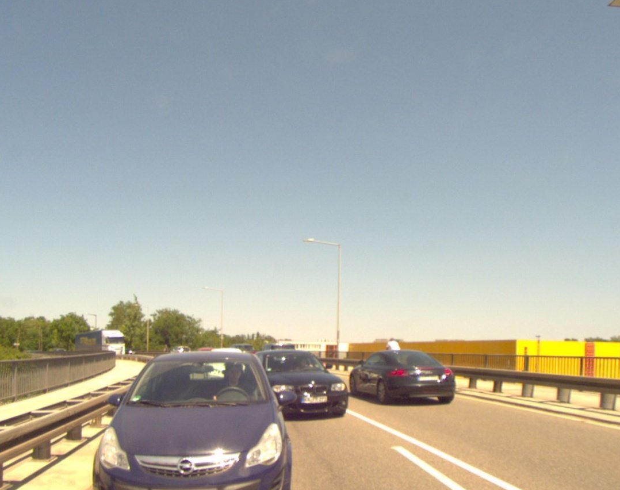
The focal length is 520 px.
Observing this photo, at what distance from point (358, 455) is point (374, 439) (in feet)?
4.59

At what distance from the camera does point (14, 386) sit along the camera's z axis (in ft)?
36.9

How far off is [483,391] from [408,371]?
541 cm

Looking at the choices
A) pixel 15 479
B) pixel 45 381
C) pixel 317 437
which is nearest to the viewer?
pixel 15 479

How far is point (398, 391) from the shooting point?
38.1ft

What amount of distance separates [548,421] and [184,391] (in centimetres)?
797

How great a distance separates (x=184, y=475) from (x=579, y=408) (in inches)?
436

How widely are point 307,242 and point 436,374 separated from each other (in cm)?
2578

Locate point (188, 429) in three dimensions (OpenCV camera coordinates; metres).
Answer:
(-1.05, 1.57, 4.24)

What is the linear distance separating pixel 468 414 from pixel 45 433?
9.16m

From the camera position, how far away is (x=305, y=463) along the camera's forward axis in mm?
6844

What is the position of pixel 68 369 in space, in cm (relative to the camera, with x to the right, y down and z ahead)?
(-774, 390, 1575)

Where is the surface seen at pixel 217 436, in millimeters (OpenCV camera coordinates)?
(-771, 1579, 4109)

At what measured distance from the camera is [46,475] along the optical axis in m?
5.63

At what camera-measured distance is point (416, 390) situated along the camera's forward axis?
11463mm

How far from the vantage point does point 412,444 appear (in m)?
8.13

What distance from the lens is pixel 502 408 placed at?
1242 centimetres

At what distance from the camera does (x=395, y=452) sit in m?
7.54

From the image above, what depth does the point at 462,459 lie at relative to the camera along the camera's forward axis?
7.05 meters

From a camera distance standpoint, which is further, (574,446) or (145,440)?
(574,446)

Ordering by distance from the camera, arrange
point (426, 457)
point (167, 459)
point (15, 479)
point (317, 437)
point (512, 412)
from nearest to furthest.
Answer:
1. point (167, 459)
2. point (15, 479)
3. point (426, 457)
4. point (317, 437)
5. point (512, 412)

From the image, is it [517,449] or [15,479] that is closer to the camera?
[15,479]

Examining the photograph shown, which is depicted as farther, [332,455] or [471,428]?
[471,428]
